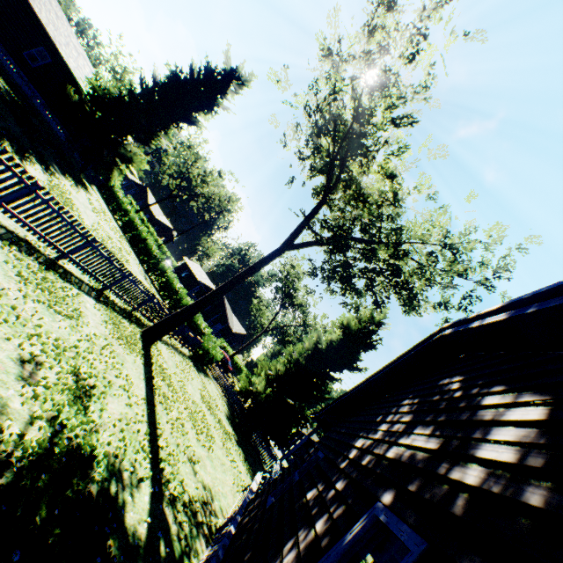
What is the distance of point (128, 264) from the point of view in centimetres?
2084

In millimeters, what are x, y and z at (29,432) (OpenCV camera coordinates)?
(-3851, 2305, 4301)

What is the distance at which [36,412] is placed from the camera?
15.0 ft

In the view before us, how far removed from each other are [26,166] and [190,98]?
19.3 m

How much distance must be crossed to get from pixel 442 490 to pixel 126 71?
9334 cm

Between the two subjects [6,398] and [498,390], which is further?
[6,398]

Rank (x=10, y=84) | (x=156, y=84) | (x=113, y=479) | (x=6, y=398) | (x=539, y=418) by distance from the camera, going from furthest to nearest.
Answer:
(x=156, y=84)
(x=10, y=84)
(x=113, y=479)
(x=6, y=398)
(x=539, y=418)

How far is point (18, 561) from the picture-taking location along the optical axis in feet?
10.3

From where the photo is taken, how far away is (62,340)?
21.9 feet

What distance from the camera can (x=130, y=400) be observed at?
26.3ft

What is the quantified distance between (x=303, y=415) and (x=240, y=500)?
43.3 feet

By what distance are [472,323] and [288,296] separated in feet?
138

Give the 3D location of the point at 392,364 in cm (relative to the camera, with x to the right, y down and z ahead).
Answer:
(268, 200, 679)

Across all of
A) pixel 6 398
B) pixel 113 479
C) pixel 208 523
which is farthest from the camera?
pixel 208 523

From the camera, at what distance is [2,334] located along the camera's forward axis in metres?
5.01

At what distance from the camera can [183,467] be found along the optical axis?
337 inches

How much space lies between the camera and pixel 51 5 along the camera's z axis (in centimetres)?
2341

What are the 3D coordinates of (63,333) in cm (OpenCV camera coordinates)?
(-535, 129, 691)

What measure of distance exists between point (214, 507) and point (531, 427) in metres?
9.92

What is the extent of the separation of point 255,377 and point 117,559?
17798mm

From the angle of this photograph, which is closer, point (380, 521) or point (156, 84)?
point (380, 521)

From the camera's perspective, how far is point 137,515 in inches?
213

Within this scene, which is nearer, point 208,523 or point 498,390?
point 498,390
